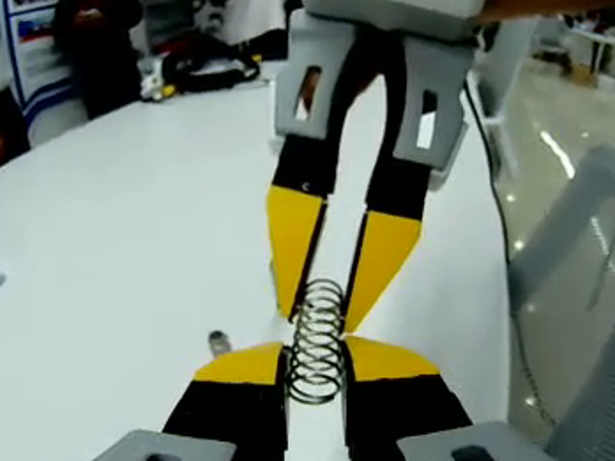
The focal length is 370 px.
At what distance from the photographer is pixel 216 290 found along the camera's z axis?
38.3 cm

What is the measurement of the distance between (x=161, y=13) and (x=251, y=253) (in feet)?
9.335

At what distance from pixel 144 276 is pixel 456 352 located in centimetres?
33.8

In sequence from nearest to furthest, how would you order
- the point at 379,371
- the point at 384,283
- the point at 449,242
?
the point at 379,371, the point at 384,283, the point at 449,242

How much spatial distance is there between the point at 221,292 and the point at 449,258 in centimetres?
24.6

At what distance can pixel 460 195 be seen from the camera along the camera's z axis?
0.500 metres

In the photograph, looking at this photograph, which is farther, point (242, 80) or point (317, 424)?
point (242, 80)

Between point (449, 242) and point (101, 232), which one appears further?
point (101, 232)

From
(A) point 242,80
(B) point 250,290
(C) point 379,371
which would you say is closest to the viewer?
(C) point 379,371

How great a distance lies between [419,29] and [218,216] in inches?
16.42

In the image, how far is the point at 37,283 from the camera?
392 millimetres

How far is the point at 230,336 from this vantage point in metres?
0.331

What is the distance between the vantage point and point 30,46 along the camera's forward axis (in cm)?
158.2

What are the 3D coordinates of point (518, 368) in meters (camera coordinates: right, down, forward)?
(0.198, 0.139, 0.300)

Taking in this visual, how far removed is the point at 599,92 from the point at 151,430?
4.861 metres

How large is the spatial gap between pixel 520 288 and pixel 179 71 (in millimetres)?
1295

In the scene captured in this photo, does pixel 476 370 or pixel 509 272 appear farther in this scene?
pixel 509 272

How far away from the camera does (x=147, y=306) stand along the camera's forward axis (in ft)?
1.195

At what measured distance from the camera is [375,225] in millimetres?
132

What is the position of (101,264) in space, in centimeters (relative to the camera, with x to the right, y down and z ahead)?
(-26.0, 5.2, 42.7)

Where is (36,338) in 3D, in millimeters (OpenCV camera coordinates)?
(-287, 130, 316)

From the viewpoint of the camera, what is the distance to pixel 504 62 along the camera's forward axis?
0.953 metres

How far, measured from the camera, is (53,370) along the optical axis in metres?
0.285
